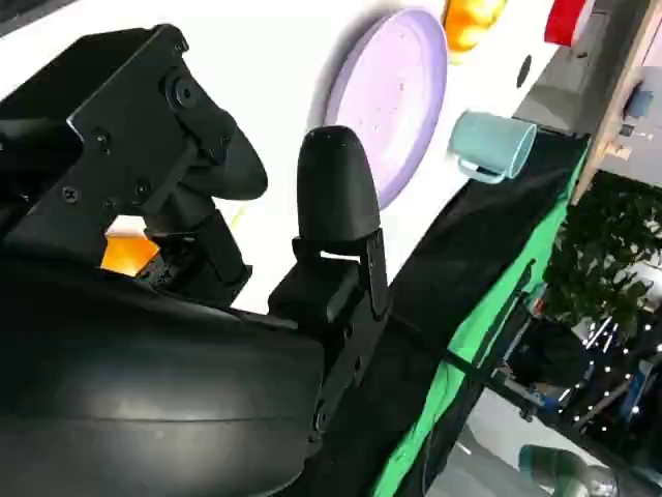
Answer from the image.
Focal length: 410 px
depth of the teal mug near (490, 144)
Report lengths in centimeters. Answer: 54.3 cm
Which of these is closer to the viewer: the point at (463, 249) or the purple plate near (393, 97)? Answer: the purple plate near (393, 97)
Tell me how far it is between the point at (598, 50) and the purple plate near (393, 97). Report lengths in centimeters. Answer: 199.2 cm
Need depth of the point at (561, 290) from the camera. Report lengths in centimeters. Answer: 385.6 cm
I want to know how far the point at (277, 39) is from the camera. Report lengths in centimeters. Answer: 26.5 cm
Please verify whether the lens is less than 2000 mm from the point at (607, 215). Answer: no
